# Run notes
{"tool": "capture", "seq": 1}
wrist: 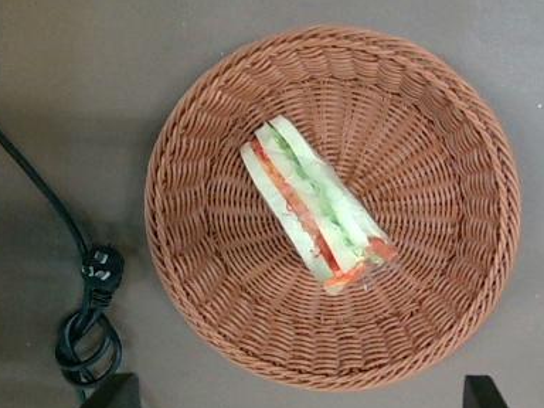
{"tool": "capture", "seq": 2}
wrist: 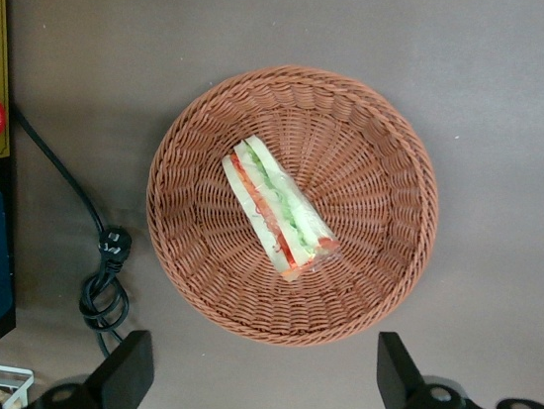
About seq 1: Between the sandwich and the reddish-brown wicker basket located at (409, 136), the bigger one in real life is the reddish-brown wicker basket.
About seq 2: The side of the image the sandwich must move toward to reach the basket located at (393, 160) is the right.
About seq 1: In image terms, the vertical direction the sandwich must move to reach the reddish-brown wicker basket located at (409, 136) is up.
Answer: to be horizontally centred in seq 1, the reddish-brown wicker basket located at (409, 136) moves left.
